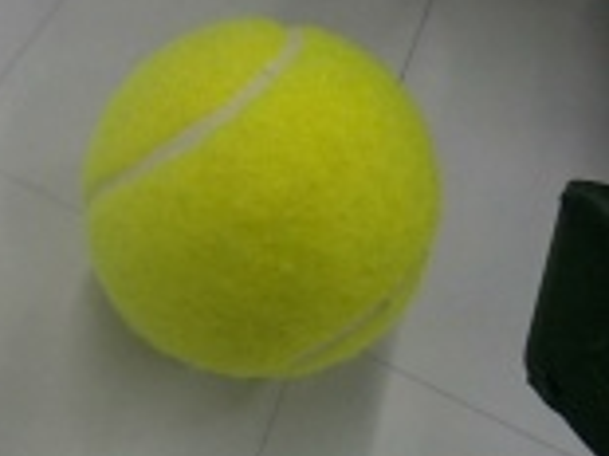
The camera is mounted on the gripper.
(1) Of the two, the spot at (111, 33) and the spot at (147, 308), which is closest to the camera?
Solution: The spot at (147, 308) is in front.
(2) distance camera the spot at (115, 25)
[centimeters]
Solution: I'd estimate 23.3 centimeters.
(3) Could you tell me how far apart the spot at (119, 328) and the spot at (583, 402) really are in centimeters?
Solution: Straight line: 10.8 centimeters.
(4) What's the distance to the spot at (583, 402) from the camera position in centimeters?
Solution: The spot at (583, 402) sits about 9.7 centimeters away.
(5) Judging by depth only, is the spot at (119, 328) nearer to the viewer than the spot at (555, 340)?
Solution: No.
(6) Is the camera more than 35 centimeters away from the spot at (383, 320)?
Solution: No.
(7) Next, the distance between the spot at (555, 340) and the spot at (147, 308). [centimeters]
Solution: Looks like 7.4 centimeters.
